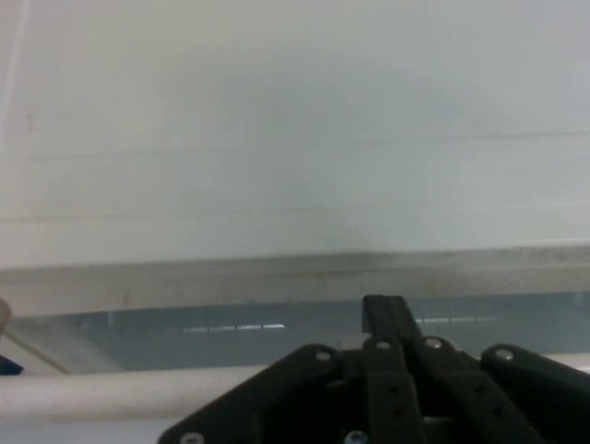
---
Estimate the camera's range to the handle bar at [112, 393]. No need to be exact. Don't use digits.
Twenty-two centimetres.
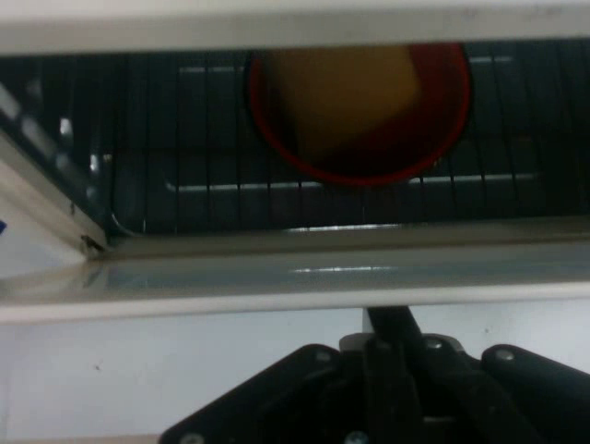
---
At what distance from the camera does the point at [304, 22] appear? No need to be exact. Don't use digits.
Sixteen centimetres.
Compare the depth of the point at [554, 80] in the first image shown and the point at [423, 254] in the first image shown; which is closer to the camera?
The point at [423, 254] in the first image shown.
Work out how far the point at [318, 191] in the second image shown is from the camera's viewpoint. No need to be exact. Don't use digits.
Forty-three centimetres.
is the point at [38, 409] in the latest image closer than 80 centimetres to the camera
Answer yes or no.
Yes.
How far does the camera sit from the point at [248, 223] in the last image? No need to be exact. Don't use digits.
Forty-two centimetres.
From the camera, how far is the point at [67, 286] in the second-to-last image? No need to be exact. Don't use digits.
Twenty-four centimetres.
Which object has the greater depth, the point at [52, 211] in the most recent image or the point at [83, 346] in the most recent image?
The point at [83, 346] in the most recent image.
